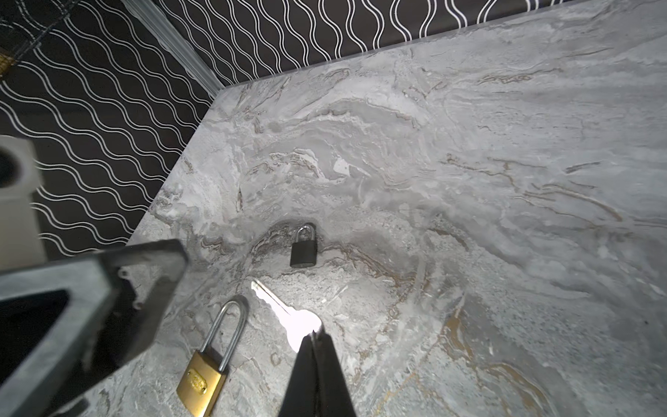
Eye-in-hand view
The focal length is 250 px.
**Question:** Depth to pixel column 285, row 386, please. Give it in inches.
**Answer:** 9.8in

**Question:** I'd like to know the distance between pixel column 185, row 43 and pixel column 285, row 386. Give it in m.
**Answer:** 0.748m

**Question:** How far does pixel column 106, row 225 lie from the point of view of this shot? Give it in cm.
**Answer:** 53.0cm

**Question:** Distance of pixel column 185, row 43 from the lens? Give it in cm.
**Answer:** 60.9cm

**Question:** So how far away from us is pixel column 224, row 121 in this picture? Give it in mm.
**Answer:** 566mm

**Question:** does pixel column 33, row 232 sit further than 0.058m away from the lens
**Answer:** yes

